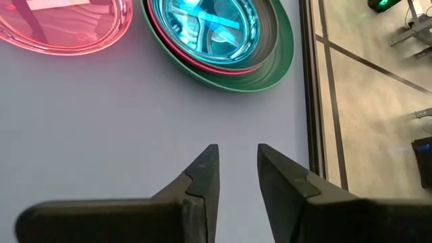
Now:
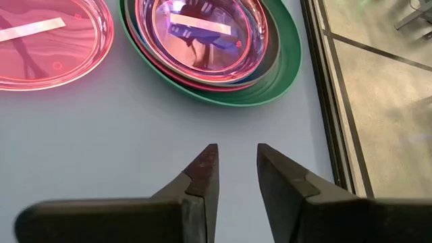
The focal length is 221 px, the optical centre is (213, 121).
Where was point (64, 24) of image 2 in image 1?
[88, 1]
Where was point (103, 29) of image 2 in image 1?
[123, 9]
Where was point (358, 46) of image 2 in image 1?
[352, 57]
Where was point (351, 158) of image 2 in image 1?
[326, 149]
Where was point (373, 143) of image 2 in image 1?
[355, 151]
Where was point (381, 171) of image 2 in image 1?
[359, 177]
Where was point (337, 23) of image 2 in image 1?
[335, 33]
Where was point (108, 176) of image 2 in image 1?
[116, 136]
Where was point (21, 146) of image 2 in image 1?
[45, 101]
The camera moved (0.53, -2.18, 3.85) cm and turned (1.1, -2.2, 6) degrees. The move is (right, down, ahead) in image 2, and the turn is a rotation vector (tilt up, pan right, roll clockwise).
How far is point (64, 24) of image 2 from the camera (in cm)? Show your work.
In image 1: (88, 1)
Lens distortion: small
Corrected for the turn = (88, 1) rotated by (-1.1, 2.2, -6) degrees = (89, 22)
Disparity in x = 89 − 64 = 25 px
Pixels from centre = 89 − 213 = -124 px
Depth = (focal length × move right − pixels from centre × move ahead) / disparity = (221 × 0.53 − (-124) × 3.85) / 25 = (117.13 − (-477.4)) / 25 = 594.53 / 25 = 23.8 cm
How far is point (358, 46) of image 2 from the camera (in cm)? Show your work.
In image 1: (352, 57)
Lens distortion: small
Corrected for the turn = (352, 57) rotated by (-1.1, 2.2, -6) degrees = (356, 45)
Disparity in x = 356 − 358 = -2 px, too small to triangulate
Depth by eye ≈ 199.1 cm
